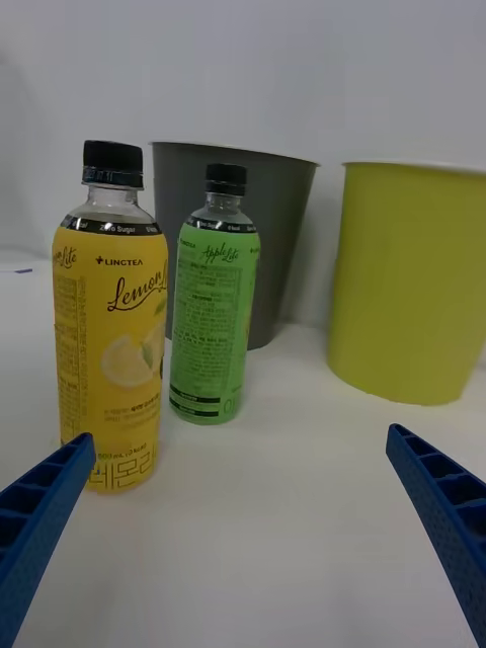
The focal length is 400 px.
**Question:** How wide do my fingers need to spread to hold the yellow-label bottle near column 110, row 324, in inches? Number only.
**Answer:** 2.4

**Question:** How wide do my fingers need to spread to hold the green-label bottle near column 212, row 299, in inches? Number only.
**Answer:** 2.5

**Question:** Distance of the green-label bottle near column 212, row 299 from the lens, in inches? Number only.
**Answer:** 11.6

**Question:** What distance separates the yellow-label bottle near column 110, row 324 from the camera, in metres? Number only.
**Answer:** 0.211

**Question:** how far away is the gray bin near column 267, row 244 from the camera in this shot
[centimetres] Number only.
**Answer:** 44.2

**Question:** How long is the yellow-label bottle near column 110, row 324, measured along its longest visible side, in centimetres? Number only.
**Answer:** 20.6

